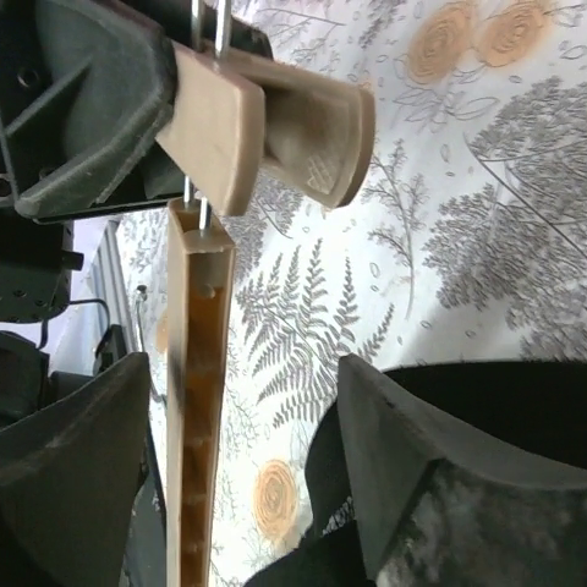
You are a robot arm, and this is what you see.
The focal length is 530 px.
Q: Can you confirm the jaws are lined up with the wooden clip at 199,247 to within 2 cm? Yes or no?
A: no
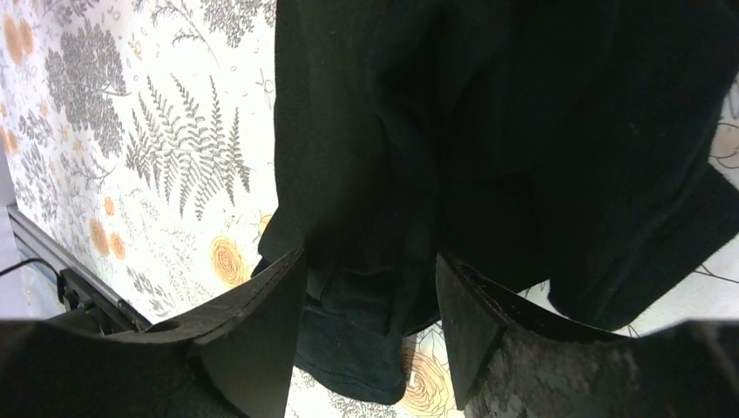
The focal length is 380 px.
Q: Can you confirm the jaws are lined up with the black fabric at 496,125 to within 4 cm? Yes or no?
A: no
